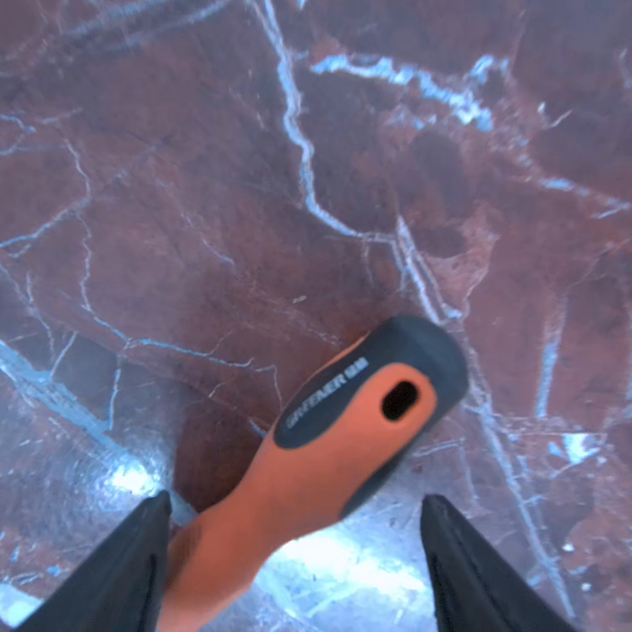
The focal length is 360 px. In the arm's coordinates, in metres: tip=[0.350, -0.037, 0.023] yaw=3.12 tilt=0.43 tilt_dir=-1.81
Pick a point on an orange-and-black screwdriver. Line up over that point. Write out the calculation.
Orange-and-black screwdriver: pixel (336, 454)
Where the gripper would land: (293, 515)
Gap right in the image: about 0.008 m
Gap up in the image: about 0.022 m
Image right, in the arm's axes = (cos(yaw), sin(yaw)) = (cos(3.12), sin(3.12)) = (-1.000, 0.022)
Image up, in the arm's axes = (-sin(yaw), cos(yaw)) = (-0.022, -1.000)
Move = gap right * image right + gap up * image up = 0.008 * (-1.000, 0.022) + 0.022 * (-0.022, -1.000) = (-0.008, -0.022) m
Target = tip + move = (0.350, -0.037) + (-0.008, -0.022) = (0.342, -0.059) m
Distance to move = sqrt((-0.008)^2 + (-0.022)^2) = 0.023 m
Lined up before moving (within 0.02 m)? 0.023 >= 0.02, so no
